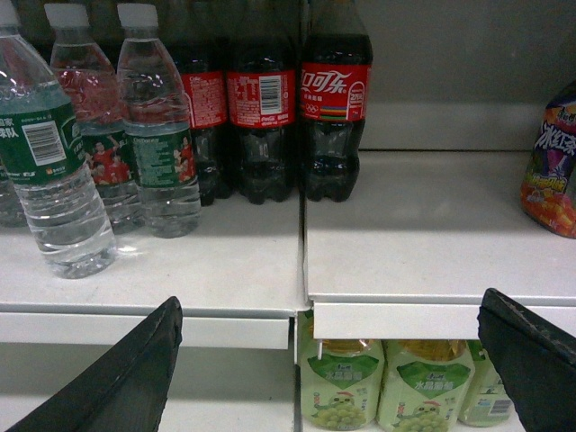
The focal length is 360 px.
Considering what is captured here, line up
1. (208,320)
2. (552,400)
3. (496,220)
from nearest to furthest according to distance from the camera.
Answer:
(552,400), (208,320), (496,220)

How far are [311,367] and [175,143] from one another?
0.912 feet

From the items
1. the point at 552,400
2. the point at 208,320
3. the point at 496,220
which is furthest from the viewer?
the point at 496,220

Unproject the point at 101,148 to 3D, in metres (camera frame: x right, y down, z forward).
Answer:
(-0.187, -0.074, 0.348)

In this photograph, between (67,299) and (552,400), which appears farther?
(67,299)

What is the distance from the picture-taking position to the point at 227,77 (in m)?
0.393

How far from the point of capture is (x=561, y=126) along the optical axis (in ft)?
1.173

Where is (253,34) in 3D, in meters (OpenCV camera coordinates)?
(-0.043, -0.200, 0.376)

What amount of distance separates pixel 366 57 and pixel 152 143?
0.235 metres

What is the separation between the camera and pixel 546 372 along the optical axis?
74mm

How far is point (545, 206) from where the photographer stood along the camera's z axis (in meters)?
0.385

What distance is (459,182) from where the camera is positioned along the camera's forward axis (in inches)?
19.94

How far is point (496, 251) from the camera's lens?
360 millimetres

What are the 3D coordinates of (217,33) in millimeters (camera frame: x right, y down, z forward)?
(-88, -219, 411)

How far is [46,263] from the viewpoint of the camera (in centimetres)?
32.8

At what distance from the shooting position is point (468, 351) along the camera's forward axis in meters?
0.388

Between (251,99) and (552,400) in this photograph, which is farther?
(251,99)

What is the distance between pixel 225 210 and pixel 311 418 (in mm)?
283

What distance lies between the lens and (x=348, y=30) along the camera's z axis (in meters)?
0.378

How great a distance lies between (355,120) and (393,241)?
141mm

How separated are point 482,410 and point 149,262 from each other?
41.9cm

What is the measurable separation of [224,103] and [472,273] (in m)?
0.315

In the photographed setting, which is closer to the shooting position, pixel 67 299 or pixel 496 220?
pixel 67 299
